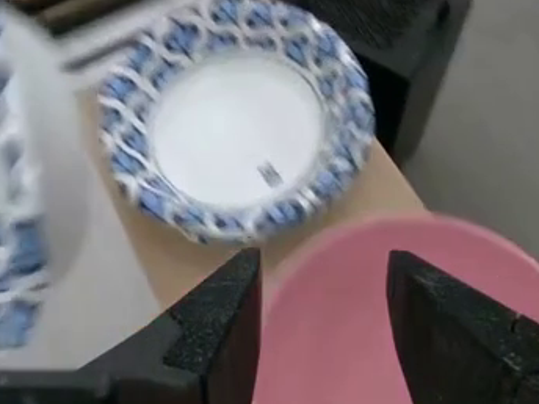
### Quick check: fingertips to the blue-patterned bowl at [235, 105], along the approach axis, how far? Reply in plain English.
About 284 millimeters.

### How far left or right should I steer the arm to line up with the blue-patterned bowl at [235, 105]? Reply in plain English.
For the blue-patterned bowl at [235, 105]: 39 millimeters left.

